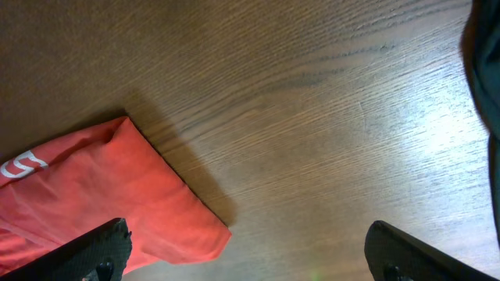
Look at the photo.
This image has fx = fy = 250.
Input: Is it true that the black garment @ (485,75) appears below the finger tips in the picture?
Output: no
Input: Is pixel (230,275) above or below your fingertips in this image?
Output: below
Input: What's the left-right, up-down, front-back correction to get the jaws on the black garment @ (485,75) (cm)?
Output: 16.0 centimetres right, then 4.0 centimetres up, then 10.1 centimetres forward
